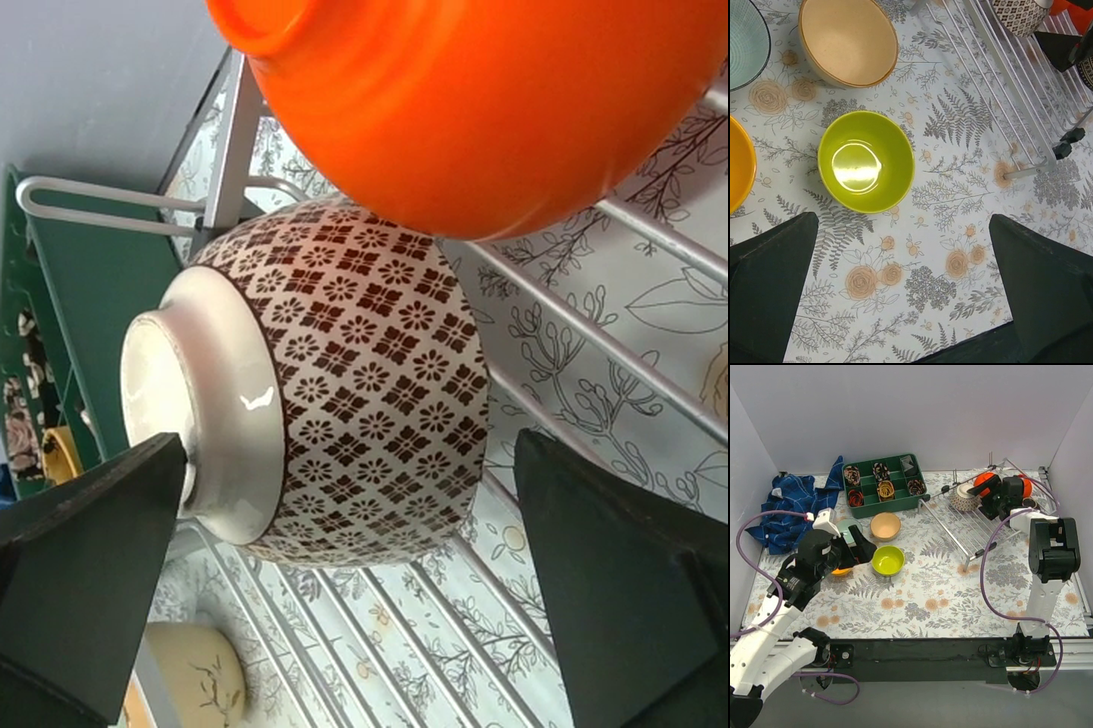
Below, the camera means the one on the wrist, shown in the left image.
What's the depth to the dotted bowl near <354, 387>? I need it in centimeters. Close to 13.4 cm.
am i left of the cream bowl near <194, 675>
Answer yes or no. No
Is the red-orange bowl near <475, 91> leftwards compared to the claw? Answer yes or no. No
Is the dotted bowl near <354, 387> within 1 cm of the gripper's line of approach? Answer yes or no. No
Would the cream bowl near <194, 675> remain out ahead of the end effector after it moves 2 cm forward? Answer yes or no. No
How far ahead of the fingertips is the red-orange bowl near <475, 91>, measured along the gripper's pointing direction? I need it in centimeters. Approx. 0.8 cm.
